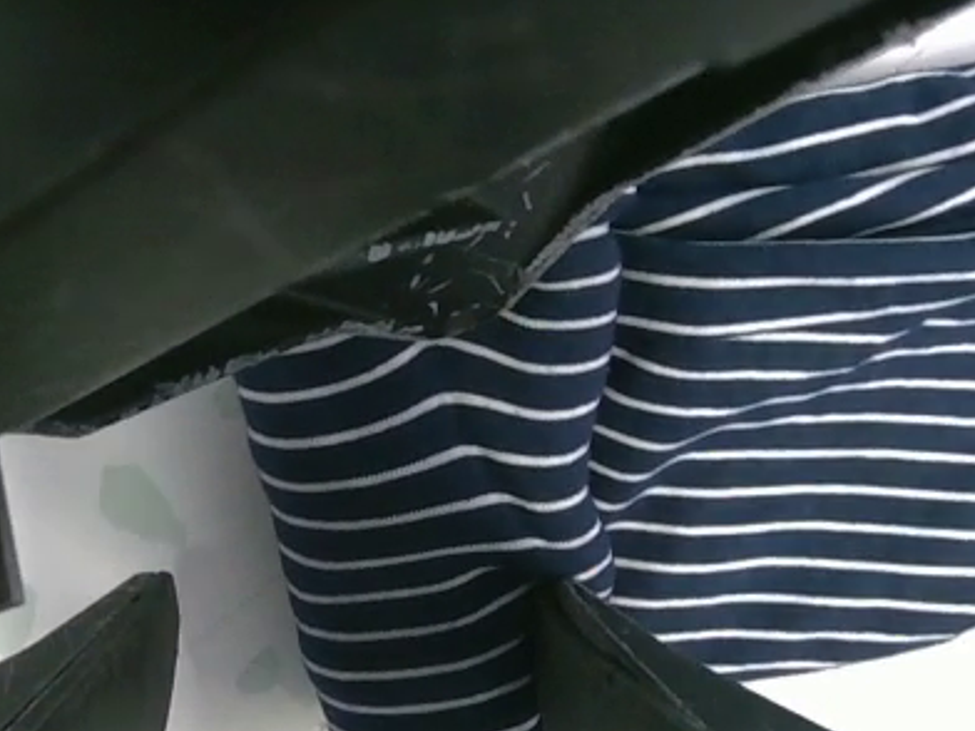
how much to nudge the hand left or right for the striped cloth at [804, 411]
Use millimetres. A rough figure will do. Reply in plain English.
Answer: Estimate: 72 millimeters to the right.
